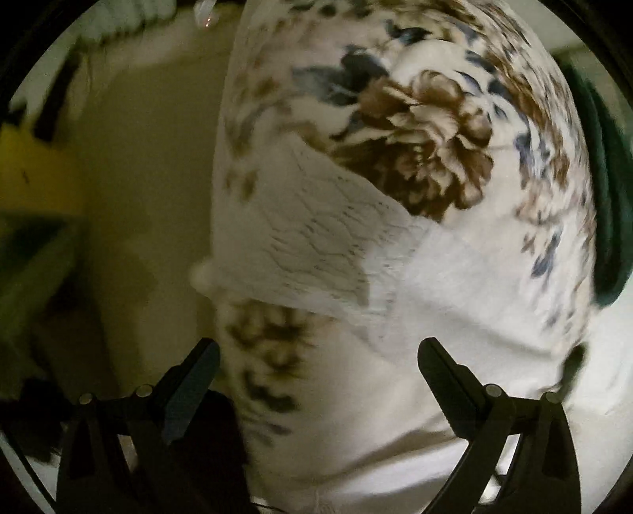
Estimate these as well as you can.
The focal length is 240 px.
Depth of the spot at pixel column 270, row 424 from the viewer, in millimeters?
174 mm
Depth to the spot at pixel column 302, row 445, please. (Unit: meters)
0.171 m
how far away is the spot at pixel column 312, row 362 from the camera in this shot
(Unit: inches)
6.6 in
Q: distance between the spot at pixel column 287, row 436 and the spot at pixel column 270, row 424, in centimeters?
1.9 cm
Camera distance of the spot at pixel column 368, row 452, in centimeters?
16.6 cm
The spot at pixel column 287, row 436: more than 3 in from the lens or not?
Yes
